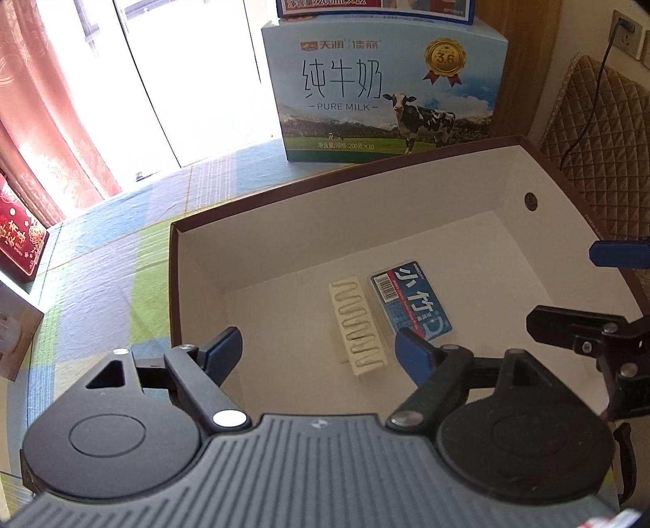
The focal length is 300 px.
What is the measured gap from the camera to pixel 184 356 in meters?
0.090

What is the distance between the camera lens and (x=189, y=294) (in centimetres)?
21.0

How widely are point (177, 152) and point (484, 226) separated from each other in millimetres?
1550

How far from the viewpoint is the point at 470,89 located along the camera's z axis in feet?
0.911

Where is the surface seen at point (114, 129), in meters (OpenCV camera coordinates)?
(-0.931, -0.588, 1.051)

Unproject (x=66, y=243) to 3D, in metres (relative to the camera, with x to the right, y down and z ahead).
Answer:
(-0.437, -0.027, 0.386)

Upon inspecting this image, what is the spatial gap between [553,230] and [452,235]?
4.71 inches

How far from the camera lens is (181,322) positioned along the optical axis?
18.0cm

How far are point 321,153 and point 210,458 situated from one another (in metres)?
0.399

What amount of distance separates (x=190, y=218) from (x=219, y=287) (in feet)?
0.322

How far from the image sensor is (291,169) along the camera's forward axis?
412 mm

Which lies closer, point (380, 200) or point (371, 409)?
point (371, 409)

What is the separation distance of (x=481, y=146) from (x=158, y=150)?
1564 mm

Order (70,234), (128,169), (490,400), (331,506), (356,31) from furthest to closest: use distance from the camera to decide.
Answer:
(128,169)
(70,234)
(356,31)
(490,400)
(331,506)

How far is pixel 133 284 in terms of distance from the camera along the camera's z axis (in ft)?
1.078

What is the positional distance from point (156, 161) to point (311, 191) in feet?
5.021

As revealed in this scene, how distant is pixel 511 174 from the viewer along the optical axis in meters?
0.278

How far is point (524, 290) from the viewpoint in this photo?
27.5 cm

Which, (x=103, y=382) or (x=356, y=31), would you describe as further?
(x=356, y=31)

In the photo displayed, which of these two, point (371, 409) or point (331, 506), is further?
point (371, 409)

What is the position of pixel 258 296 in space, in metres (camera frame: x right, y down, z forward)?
(-0.061, 0.039, 0.303)

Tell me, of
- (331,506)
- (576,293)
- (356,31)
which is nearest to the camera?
(331,506)

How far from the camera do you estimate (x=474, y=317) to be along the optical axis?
10.53 inches
